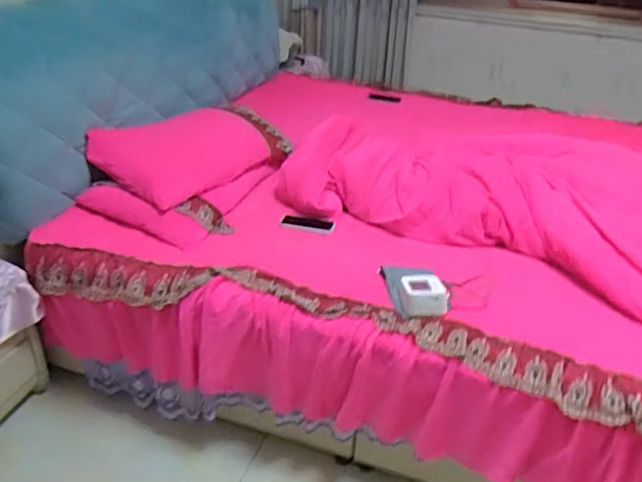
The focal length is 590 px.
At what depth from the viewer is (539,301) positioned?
157.9 cm

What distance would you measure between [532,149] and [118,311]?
1.505 m

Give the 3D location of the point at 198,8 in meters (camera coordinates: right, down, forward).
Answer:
(-0.471, -0.895, 2.279)

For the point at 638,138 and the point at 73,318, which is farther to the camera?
the point at 638,138

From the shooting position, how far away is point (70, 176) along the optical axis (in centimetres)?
181.1

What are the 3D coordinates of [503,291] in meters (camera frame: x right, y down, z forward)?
(0.491, 0.136, 1.593)

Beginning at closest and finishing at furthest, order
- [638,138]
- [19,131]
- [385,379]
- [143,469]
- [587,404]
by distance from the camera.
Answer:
[587,404] → [385,379] → [19,131] → [143,469] → [638,138]

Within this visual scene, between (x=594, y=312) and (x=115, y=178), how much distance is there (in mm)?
1419

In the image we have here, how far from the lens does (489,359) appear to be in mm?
1422

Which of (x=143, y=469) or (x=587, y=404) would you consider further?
(x=143, y=469)

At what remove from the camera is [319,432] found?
5.544ft

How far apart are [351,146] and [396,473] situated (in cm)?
104.5

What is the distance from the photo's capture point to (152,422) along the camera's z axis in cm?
191.0

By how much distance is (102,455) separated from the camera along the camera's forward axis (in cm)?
186.1

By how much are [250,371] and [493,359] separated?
663mm

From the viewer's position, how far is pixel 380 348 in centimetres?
147.9

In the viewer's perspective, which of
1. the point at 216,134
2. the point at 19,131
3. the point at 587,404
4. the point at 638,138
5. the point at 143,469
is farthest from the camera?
the point at 638,138

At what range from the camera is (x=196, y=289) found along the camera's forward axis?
1625 mm

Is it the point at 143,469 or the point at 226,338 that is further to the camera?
the point at 143,469

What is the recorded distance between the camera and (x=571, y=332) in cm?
150.3

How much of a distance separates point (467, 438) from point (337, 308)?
46.1cm

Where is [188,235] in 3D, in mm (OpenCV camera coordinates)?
(-406, -16, 1816)

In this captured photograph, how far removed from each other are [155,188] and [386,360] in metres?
0.893
